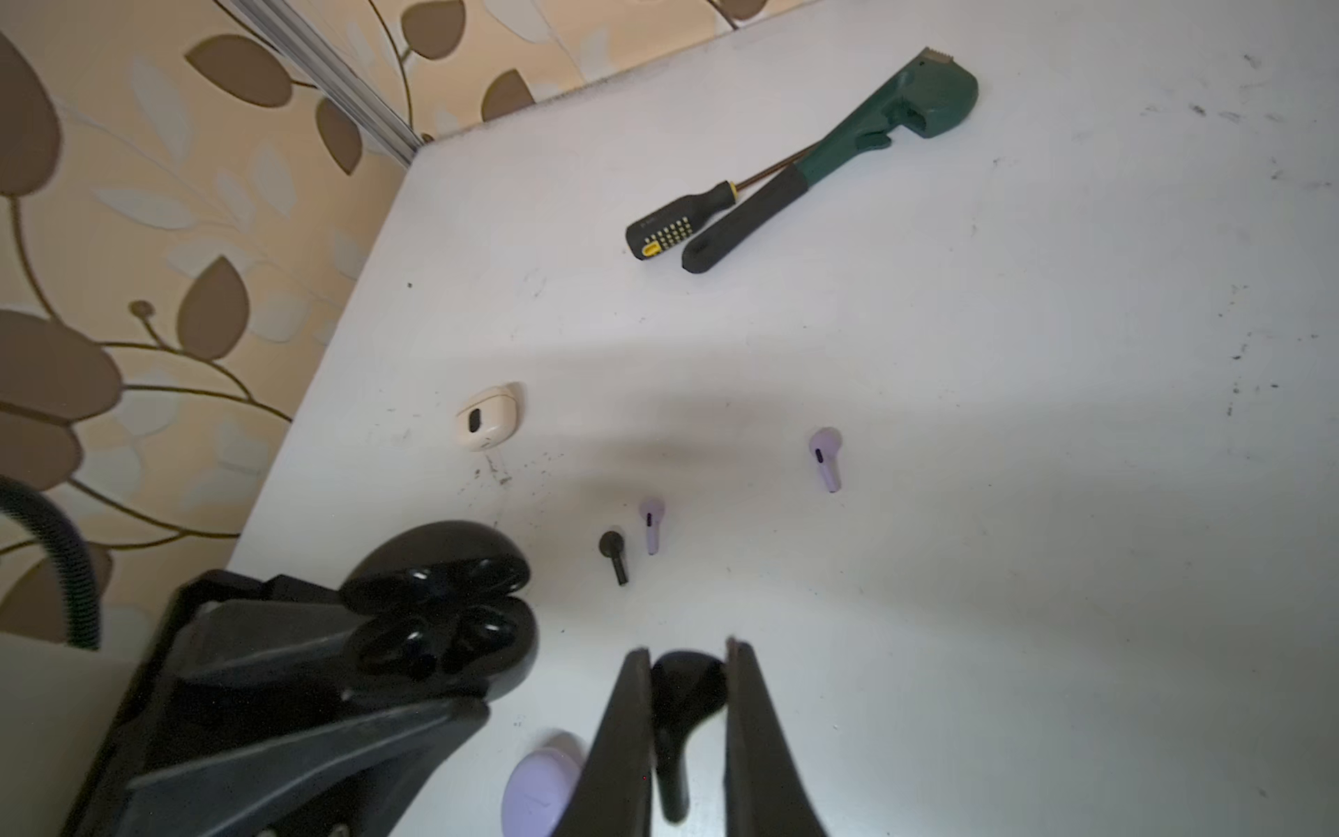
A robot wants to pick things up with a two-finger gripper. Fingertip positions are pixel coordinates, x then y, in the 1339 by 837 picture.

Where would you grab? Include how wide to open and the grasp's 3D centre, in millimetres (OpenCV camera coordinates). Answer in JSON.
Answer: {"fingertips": [[813, 139], [855, 179]], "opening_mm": 57, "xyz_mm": [109, -172, 351]}

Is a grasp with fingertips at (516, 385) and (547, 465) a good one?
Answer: No

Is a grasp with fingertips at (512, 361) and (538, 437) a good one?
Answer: No

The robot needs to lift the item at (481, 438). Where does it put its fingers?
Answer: [[469, 466], [517, 379]]

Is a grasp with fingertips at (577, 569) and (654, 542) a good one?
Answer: No

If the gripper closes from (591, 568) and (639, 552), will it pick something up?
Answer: Yes

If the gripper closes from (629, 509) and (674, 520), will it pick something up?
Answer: Yes

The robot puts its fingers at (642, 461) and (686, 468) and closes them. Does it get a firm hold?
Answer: No

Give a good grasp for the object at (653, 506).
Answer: [[626, 527], [674, 527]]

